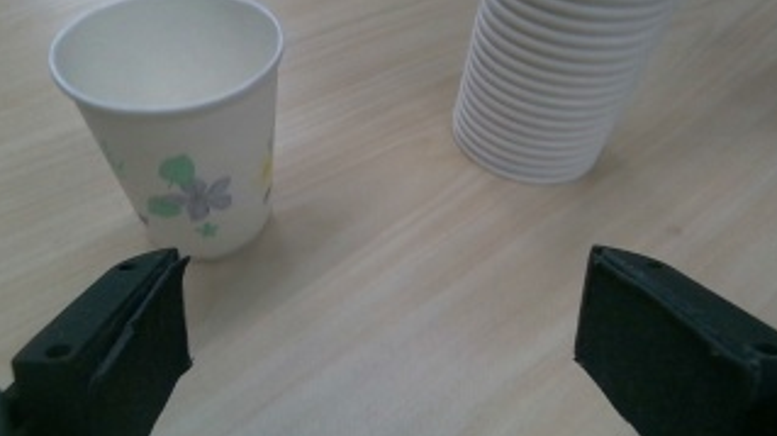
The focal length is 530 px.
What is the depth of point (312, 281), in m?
0.209
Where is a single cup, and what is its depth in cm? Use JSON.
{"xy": [174, 113], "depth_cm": 14.9}
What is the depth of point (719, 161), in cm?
26.1
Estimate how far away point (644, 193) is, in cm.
24.5
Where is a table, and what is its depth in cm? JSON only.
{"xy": [398, 281], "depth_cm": 21.0}
